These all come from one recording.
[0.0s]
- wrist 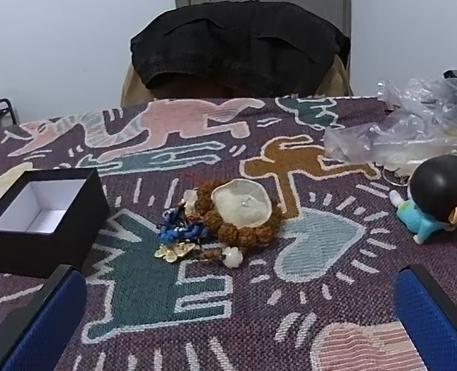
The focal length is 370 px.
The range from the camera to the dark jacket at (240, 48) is 77.3 cm.
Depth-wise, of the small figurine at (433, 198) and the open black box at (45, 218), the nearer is the small figurine.
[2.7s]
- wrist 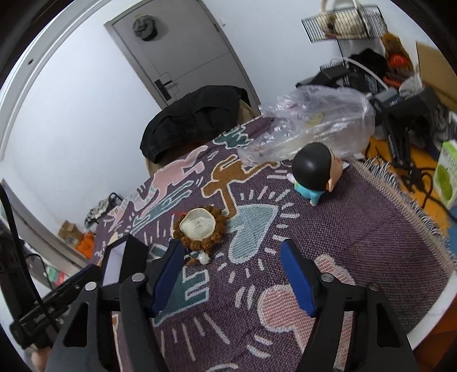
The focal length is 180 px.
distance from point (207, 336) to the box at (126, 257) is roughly 20.4 cm
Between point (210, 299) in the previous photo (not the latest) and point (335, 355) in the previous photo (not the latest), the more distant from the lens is point (210, 299) in the previous photo (not the latest).
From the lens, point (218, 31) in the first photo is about 77.3 cm away.
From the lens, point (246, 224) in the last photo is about 27.4 cm away.
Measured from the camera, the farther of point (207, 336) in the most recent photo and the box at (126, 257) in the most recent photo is the box at (126, 257) in the most recent photo.
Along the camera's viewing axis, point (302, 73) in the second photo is 74.2 cm out.
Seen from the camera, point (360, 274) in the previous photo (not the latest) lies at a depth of 30.2 cm.
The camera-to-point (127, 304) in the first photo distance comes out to 29.8 cm.
